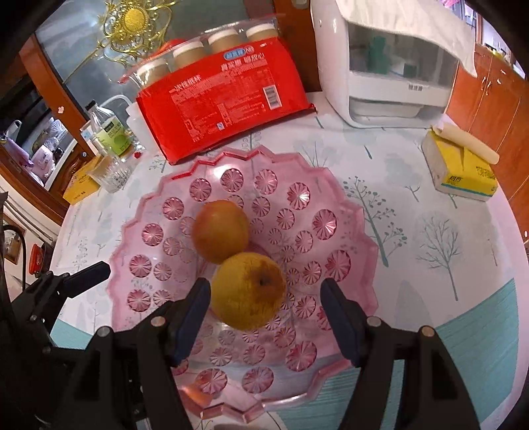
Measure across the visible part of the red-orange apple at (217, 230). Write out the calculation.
Actual span ≈ 6.0 cm
Endpoints: (193, 244), (246, 215)
Span in the image = √((246 − 193)² + (244 − 215)²) = 60 px
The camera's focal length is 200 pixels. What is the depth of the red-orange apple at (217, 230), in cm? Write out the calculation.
Depth = focal length × actual span / span in the image = 200 × 6.0 / 60 = 20.0 cm
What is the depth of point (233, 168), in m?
0.234
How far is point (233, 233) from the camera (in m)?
0.188
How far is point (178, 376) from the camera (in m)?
0.135
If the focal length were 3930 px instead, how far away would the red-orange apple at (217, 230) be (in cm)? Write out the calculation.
Depth = focal length × actual span / span in the image = 3930 × 6.0 / 60 = 393.0 cm
